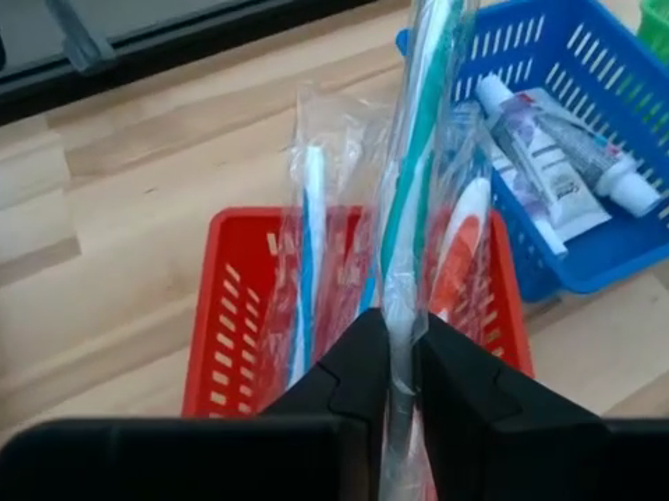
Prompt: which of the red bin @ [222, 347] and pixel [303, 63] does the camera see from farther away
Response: pixel [303, 63]

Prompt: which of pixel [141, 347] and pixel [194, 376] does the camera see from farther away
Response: pixel [141, 347]

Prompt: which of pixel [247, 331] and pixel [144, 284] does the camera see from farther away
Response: pixel [144, 284]

